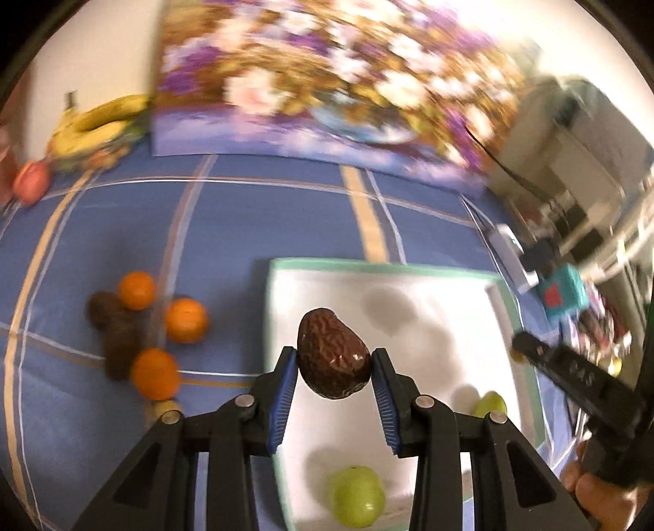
Question: Determine whether the spot at (350,286) is positioned at a distance of less than 40 cm from the camera.
Answer: yes

Question: From this vantage point, how far off is the spot at (522,335)? Report lengths in centimeters.
Answer: 16.5 cm

Question: Depth of the spot at (387,81) from the viewer? Report lengths in centimeters.
Answer: 25.7 cm

Question: what depth is the spot at (155,359) at
Report lengths in centimeters.
Answer: 13.9 cm

Question: Compute the norm of the vector from the spot at (339,198) to the spot at (350,286). Report lengths in centimeters.
Answer: 12.8 cm

